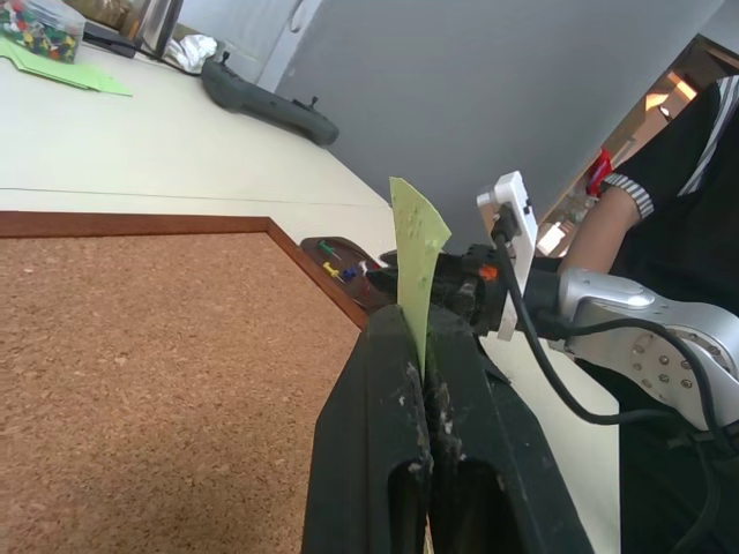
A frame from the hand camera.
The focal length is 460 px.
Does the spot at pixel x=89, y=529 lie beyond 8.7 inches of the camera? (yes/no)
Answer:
No.
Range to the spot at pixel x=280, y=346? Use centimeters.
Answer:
Approximately 24.8 centimeters.
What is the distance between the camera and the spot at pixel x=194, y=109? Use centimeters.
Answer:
Approximately 52.5 centimeters.
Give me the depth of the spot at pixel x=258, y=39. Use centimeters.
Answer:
Approximately 70.4 centimeters.
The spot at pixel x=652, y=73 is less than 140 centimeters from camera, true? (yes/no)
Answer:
Yes.
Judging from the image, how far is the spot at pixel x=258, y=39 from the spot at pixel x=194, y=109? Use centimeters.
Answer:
Approximately 25.5 centimeters.
